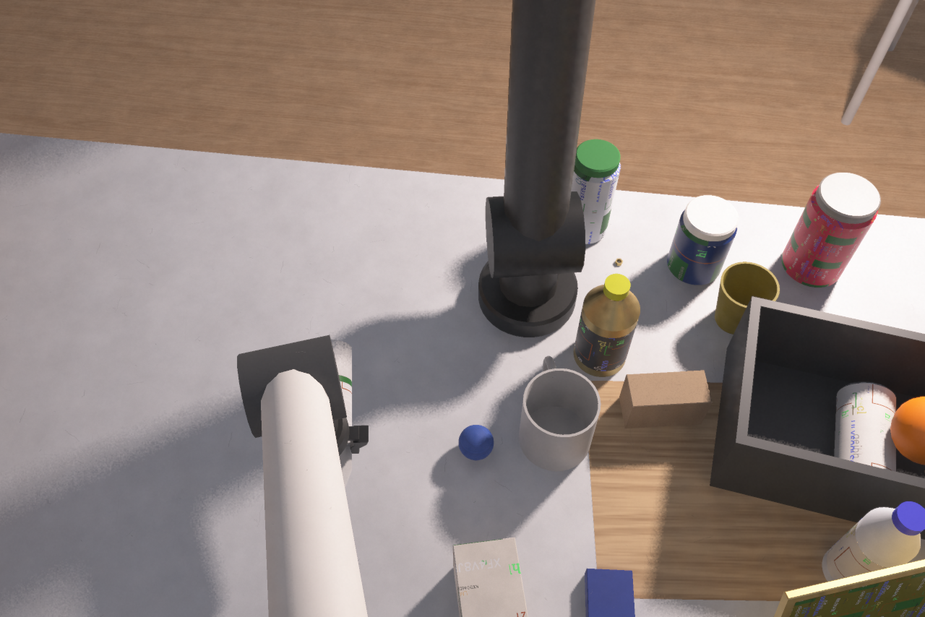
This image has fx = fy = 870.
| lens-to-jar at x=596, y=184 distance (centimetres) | 113.5 |
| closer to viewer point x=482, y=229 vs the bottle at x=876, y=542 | bottle at x=876, y=542 |
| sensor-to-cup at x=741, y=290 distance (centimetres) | 116.5 |
